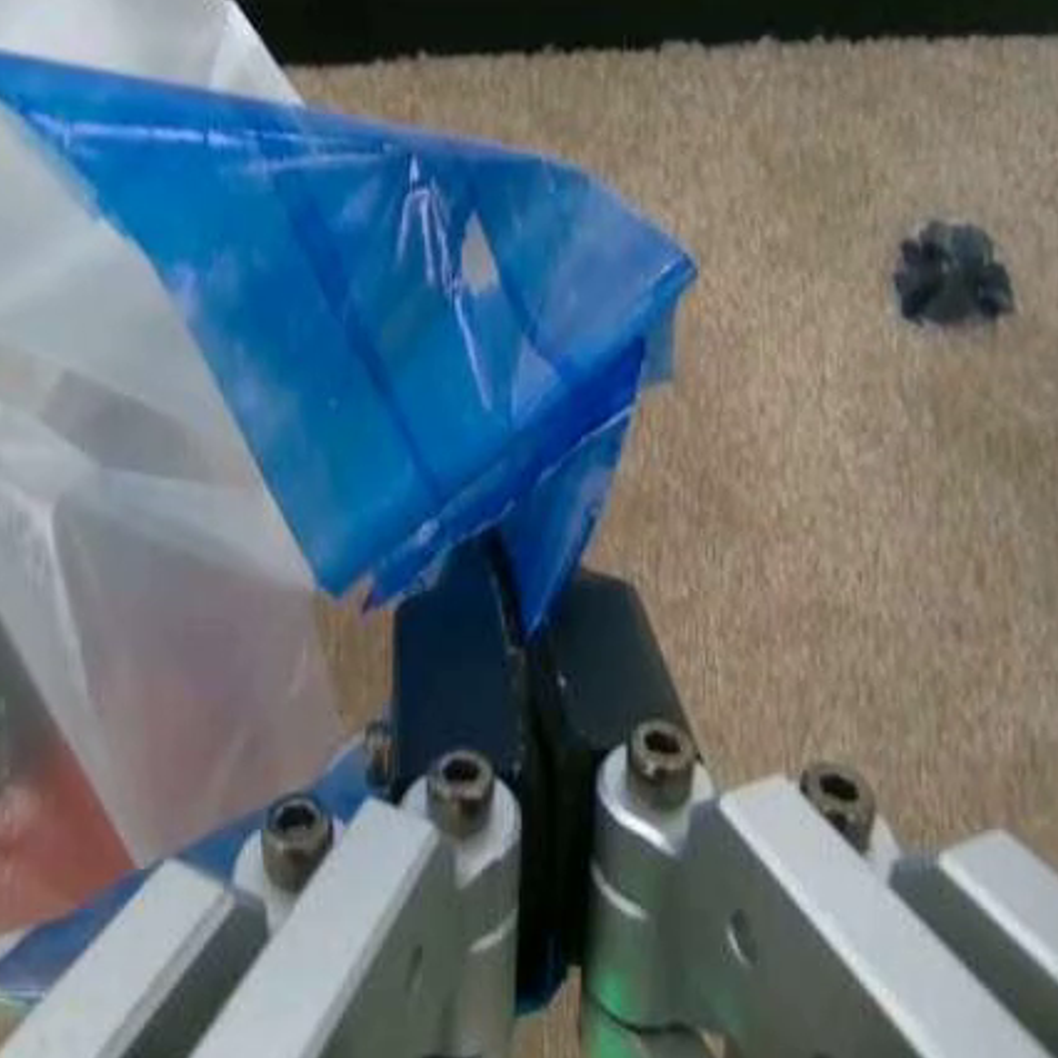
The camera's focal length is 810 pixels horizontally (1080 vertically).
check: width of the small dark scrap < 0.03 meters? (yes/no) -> no
